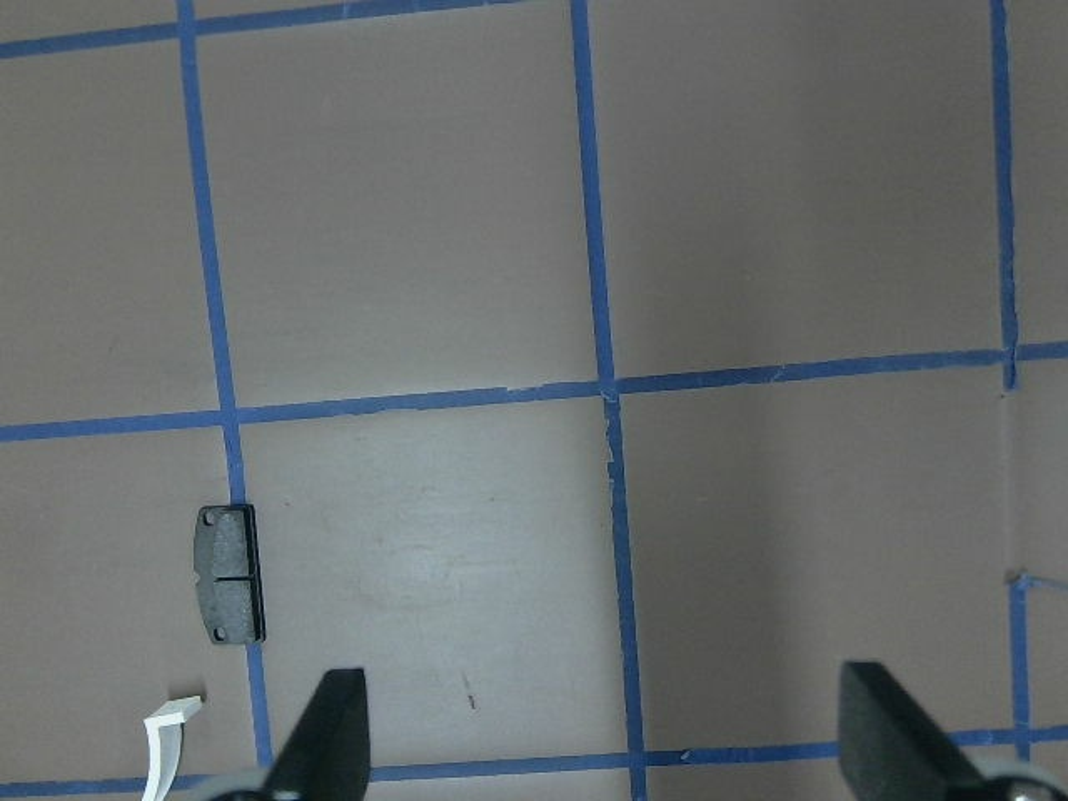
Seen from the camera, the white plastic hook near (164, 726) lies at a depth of 488 millimetres.
